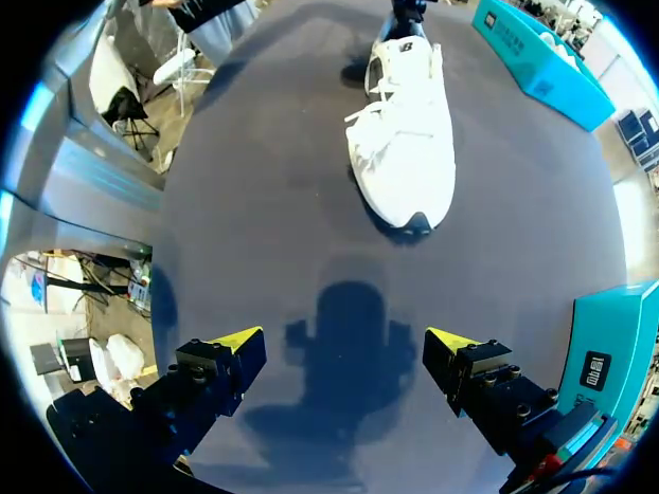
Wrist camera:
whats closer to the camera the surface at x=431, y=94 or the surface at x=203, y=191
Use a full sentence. Between the surface at x=431, y=94 and the surface at x=203, y=191, the one that comes first in depth is the surface at x=431, y=94.
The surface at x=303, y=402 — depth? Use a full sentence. The surface at x=303, y=402 lies at roughly 0.205 meters from the camera.
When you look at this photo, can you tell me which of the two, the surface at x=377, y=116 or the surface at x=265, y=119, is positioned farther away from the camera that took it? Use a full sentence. Of the surface at x=377, y=116 and the surface at x=265, y=119, the camera is farther from the surface at x=265, y=119.
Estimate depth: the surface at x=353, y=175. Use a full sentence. The photo places the surface at x=353, y=175 at a depth of 0.239 meters.
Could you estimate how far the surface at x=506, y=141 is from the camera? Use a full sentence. The surface at x=506, y=141 has a depth from the camera of 0.224 meters.
